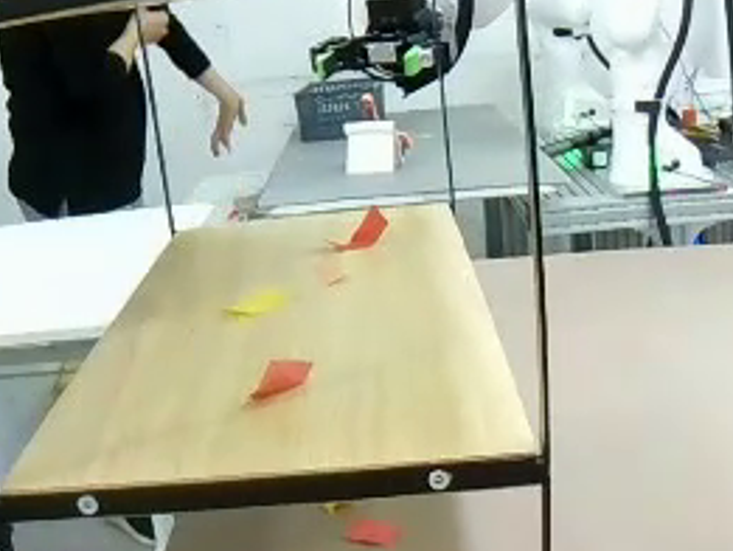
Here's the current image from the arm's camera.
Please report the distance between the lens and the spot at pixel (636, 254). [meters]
1.121

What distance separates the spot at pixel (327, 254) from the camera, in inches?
24.1

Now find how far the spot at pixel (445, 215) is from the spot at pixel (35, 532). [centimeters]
195.2

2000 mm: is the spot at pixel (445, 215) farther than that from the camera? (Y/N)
N

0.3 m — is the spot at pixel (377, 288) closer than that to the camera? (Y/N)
N

